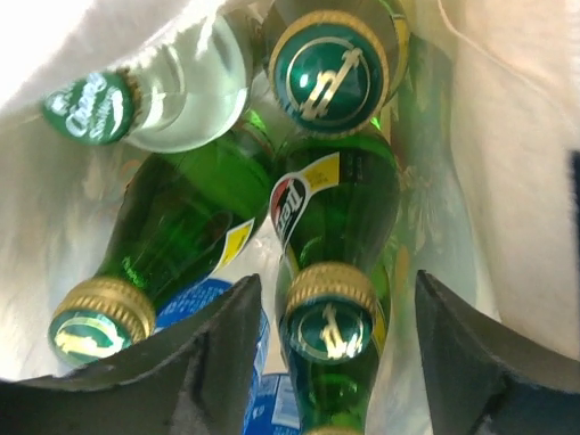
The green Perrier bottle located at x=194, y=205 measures 4.1 centimetres across.
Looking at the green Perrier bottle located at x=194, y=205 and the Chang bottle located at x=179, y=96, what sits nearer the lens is the Chang bottle.
